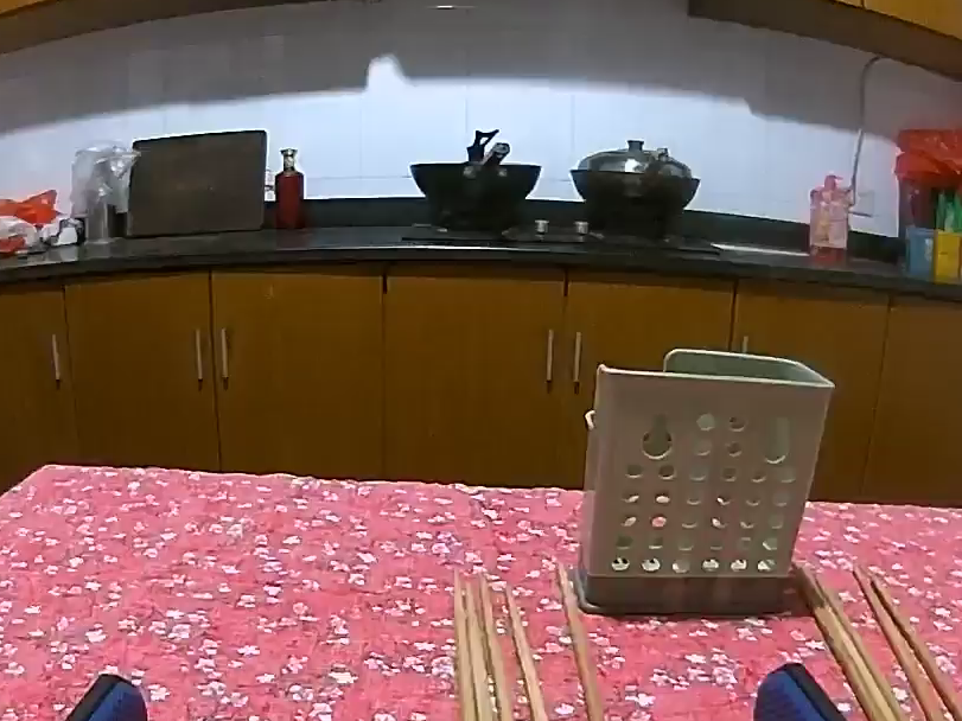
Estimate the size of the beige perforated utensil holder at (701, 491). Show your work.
Real size ≈ 15.9 cm
Edges: (690, 615), (716, 349)
Size in the image = √((716 − 690)² + (615 − 349)²) = 267 px
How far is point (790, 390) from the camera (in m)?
0.361
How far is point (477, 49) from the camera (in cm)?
181.8
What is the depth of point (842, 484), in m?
1.637
